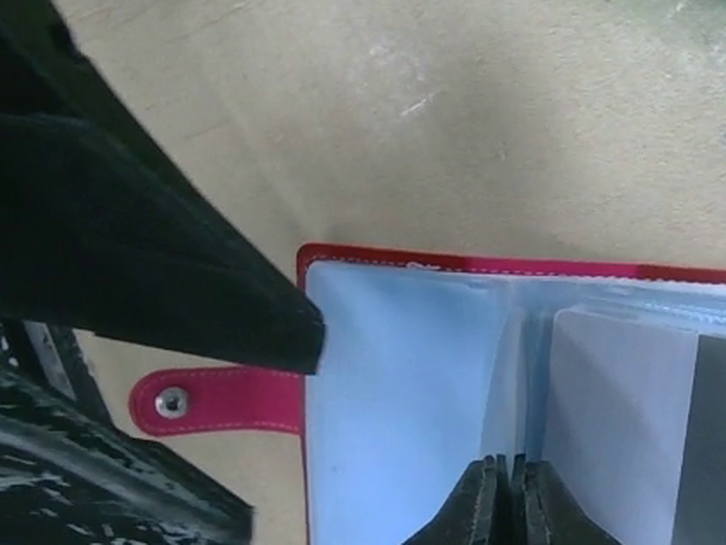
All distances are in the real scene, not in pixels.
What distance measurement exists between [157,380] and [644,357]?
136 millimetres

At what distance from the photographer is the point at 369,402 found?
21.5 cm

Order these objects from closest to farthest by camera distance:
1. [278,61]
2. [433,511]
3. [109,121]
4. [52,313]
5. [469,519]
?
[469,519], [109,121], [52,313], [433,511], [278,61]

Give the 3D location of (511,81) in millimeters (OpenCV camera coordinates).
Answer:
(40, -51, 199)

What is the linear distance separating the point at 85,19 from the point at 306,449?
0.576ft

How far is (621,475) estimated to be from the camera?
173 mm

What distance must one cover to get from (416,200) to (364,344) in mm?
43

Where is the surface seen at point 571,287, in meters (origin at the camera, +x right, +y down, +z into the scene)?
(0.052, 0.004, 0.182)

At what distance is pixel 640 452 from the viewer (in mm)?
170

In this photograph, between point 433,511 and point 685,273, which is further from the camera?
point 433,511

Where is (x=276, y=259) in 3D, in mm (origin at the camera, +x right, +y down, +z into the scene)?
(-26, -4, 249)

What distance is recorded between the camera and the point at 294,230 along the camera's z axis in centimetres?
24.4

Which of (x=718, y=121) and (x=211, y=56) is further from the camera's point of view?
(x=211, y=56)

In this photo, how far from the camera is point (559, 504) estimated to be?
106mm

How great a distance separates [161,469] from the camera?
0.13m

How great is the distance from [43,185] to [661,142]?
13.6 cm

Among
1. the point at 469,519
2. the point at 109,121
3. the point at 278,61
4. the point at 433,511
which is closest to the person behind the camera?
the point at 469,519

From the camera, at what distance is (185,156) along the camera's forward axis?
270 mm

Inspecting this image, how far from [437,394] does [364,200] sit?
6.3cm

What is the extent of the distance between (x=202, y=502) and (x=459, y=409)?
8.7 centimetres

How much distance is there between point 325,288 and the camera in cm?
22.3

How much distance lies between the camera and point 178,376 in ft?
0.74
